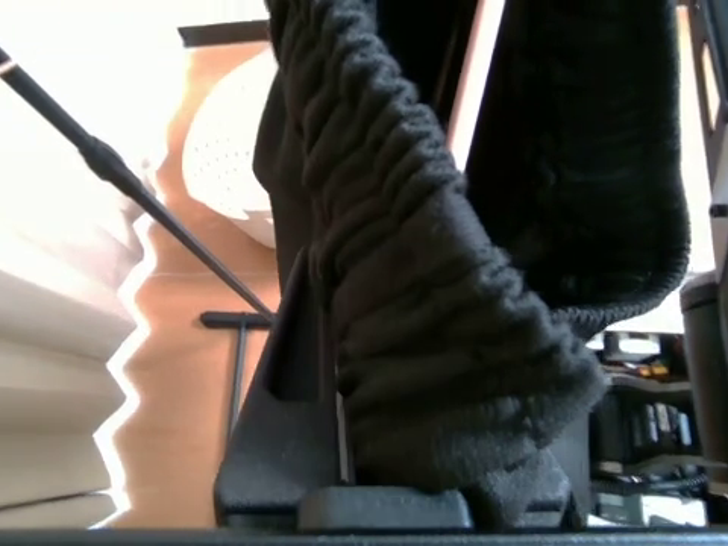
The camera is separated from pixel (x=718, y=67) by 41 cm.
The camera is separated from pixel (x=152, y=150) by 151 cm.
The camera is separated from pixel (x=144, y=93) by 146 cm.
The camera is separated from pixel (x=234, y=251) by 141 cm.
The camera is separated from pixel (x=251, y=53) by 165 cm.
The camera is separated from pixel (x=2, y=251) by 89 cm.
